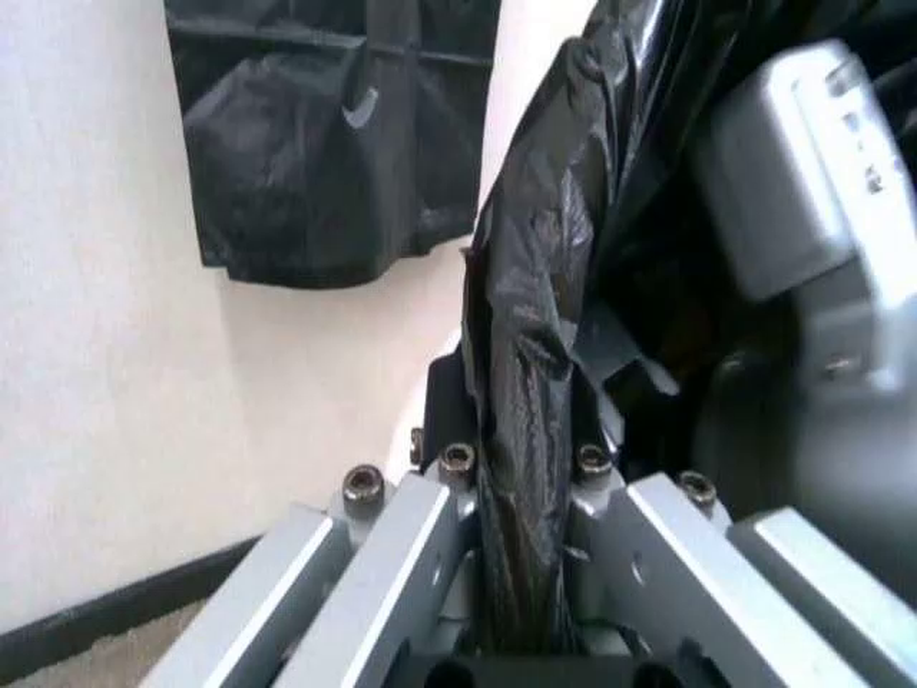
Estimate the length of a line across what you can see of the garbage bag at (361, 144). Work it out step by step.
Physical span ≈ 26.7 cm
Edges: (186, 144), (480, 144)
Span in pixels = 480 − 186 = 294 px
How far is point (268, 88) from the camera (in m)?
0.32
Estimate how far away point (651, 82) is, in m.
0.11
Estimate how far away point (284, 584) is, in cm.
7.1
